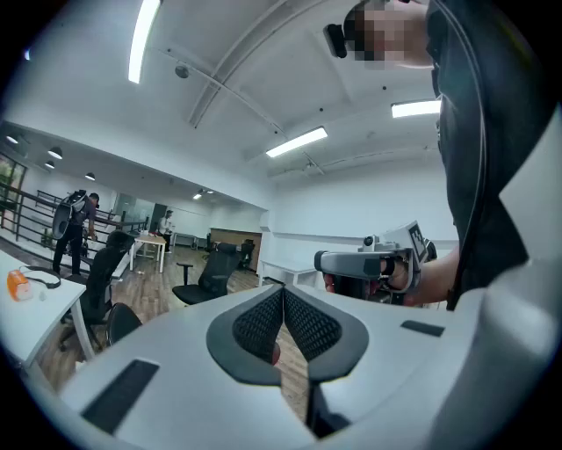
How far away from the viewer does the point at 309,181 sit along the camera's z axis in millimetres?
3529

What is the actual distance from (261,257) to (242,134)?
3502mm

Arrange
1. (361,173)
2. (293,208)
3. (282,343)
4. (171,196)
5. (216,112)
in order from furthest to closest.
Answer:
(171,196) > (293,208) > (361,173) > (216,112) > (282,343)

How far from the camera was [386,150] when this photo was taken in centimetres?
205.4

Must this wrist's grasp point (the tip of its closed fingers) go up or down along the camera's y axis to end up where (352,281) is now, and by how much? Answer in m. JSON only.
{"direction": "down", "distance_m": 0.026}

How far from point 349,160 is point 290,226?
223.8 cm

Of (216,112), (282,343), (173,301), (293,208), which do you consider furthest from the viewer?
(293,208)

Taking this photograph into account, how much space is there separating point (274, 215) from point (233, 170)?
1.812m

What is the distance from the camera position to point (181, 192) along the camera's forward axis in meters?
5.232

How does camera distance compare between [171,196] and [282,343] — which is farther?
[171,196]

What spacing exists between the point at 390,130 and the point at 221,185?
377.1 cm

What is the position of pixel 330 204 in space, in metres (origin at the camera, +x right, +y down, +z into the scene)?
(1.147, -0.404, 3.022)

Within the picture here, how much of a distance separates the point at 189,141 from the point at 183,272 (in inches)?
126.42

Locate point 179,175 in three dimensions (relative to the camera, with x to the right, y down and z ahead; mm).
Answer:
(-2097, -939, 2220)

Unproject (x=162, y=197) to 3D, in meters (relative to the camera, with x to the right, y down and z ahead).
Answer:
(-5.366, -1.078, 4.698)

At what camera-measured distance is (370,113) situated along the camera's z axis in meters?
1.610

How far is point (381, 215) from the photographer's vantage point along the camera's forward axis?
7.445ft

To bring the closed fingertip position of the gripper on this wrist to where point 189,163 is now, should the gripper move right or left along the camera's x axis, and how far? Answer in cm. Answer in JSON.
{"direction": "left", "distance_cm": 200.1}

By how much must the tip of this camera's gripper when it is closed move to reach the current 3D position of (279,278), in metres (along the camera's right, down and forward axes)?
(-0.085, 1.587, 3.512)

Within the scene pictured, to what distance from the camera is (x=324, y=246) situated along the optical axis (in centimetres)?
297.3

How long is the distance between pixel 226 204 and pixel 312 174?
4582mm

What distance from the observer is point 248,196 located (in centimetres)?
352.2

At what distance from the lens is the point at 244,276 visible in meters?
3.767

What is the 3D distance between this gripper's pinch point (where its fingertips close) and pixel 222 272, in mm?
1934

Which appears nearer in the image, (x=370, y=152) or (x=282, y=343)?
(x=282, y=343)

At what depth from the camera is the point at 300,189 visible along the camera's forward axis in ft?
12.065

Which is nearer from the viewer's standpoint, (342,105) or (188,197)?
(342,105)
